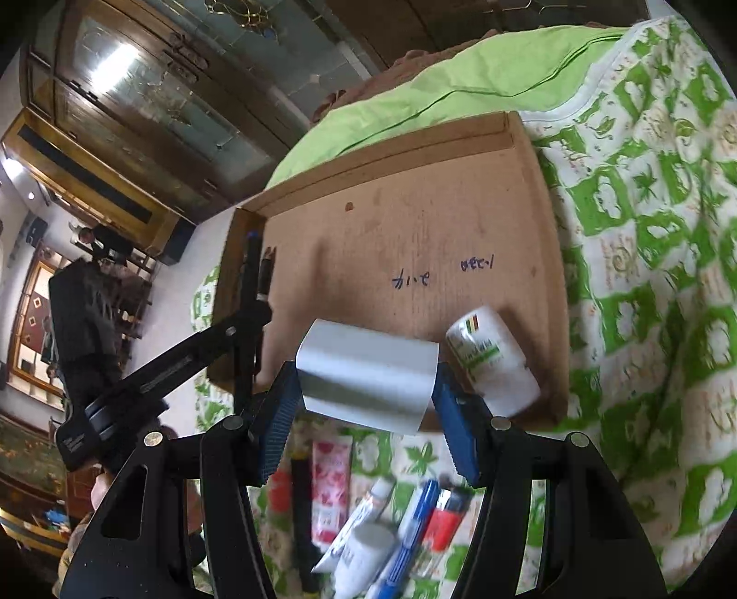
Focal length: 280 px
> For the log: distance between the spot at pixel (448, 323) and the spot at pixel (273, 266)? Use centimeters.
Best guess: 19.3 centimetres.
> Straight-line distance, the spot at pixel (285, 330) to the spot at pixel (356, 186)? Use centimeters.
~15.0 centimetres
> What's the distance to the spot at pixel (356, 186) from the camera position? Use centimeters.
It's 25.3 centimetres away.
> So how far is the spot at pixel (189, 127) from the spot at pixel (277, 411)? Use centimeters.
Looks like 173.4 centimetres.
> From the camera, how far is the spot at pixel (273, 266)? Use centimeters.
Maybe 28.7 centimetres.
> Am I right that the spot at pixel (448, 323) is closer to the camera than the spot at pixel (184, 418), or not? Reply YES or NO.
YES
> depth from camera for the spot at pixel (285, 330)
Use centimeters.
Its depth is about 25.3 centimetres.
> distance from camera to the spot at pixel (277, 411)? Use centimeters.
8.3 centimetres or so.
